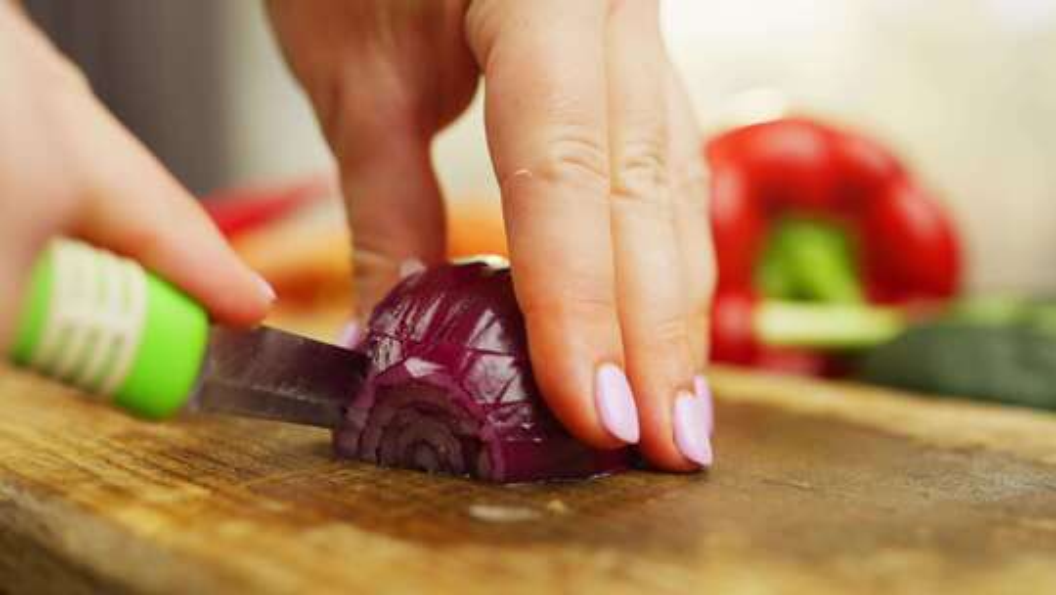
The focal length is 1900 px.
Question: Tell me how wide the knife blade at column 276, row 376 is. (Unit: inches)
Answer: 0.8 in, roughly.

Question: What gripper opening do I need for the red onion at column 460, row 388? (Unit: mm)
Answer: My estimate is 59 mm.

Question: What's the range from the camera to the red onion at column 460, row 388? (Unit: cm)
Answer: It's roughly 43.3 cm from the lens.

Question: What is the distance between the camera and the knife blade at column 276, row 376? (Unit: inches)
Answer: It's roughly 16.6 in from the lens.

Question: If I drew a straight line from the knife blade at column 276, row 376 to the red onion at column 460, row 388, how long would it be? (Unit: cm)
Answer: It's about 4.2 cm.

